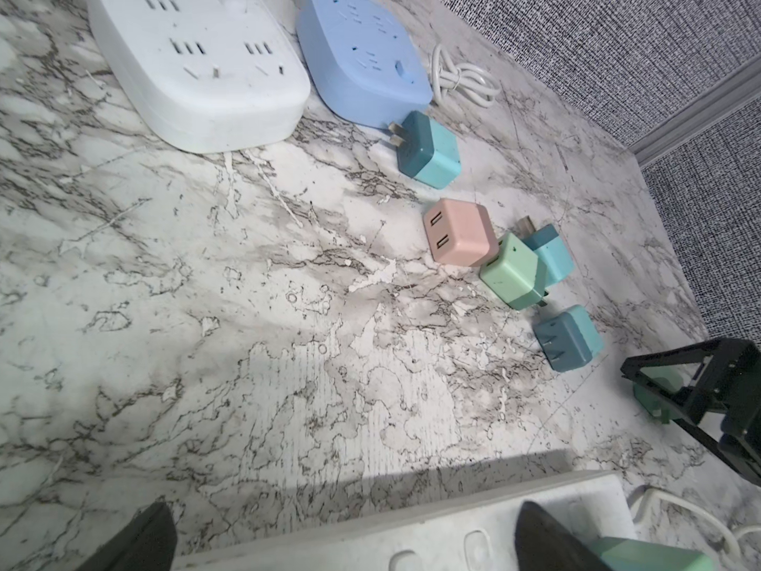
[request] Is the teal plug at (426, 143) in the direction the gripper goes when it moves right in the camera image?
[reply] yes
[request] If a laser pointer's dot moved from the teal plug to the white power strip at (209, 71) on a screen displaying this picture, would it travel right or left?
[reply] left
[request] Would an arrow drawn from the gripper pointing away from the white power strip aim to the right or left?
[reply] right
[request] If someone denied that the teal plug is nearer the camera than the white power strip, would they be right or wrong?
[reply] right
